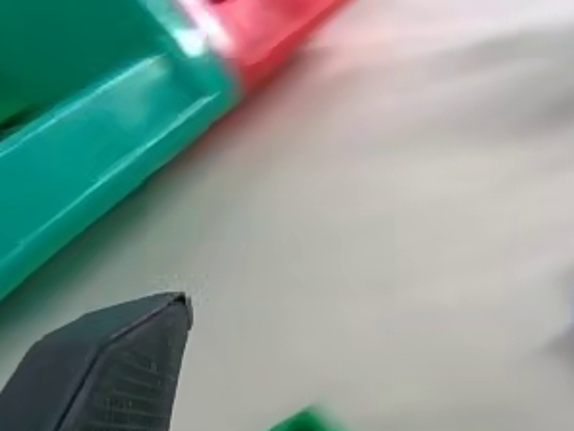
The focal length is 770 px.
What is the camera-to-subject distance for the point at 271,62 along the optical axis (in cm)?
27.9

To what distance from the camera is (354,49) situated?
337 mm

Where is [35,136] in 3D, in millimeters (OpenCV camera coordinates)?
(-64, -20, 210)

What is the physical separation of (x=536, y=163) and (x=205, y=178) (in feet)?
0.377

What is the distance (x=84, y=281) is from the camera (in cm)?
23.0

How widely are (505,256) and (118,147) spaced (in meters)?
0.116

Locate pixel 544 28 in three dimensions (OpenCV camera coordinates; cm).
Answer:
(11.7, -8.6, 34.2)

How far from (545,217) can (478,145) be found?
4.6 centimetres

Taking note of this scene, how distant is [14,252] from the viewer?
0.195m

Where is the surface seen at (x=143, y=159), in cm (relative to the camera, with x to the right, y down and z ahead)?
(-4.0, -1.6, 22.8)

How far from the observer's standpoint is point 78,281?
0.230 meters

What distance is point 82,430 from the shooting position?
6.9 cm

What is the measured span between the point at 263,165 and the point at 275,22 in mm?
53

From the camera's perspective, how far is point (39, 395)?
7.2 cm

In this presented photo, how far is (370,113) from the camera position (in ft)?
0.970

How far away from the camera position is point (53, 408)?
0.225ft

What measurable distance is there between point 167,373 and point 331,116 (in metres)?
0.212

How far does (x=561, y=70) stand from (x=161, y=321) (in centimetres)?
26.6
